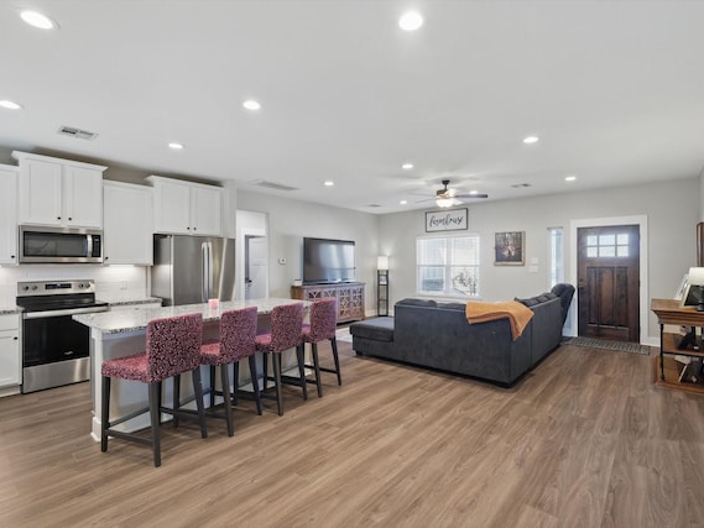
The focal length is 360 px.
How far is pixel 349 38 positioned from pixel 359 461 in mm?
2755

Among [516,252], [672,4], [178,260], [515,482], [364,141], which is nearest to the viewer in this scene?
[672,4]

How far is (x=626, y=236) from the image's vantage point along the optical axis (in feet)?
20.0

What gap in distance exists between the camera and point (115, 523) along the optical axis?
196cm

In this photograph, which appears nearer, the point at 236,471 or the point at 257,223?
the point at 236,471

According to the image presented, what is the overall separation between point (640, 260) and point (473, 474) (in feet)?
18.0

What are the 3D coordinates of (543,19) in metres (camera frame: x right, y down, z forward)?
(1.04, -1.33, 1.95)

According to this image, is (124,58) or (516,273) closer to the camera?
(124,58)

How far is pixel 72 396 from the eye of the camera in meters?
3.84

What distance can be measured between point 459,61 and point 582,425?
3.07m

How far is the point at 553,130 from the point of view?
140 inches

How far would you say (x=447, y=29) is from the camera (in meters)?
2.05

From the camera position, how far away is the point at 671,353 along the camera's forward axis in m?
3.93

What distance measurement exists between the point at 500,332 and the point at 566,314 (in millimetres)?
3137

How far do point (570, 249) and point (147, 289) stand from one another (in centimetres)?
703

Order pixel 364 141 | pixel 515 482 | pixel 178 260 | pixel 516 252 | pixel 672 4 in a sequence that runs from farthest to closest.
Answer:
pixel 516 252
pixel 178 260
pixel 364 141
pixel 515 482
pixel 672 4

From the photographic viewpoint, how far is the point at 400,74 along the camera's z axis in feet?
8.39

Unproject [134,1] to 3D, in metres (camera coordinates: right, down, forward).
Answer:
(-1.10, -1.33, 1.86)

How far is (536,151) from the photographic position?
421cm

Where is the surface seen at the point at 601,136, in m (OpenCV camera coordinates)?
(2.59, -1.32, 3.72)

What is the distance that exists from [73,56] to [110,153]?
7.65 ft

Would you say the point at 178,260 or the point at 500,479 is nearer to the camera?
the point at 500,479

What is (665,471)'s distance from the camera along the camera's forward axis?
2378mm
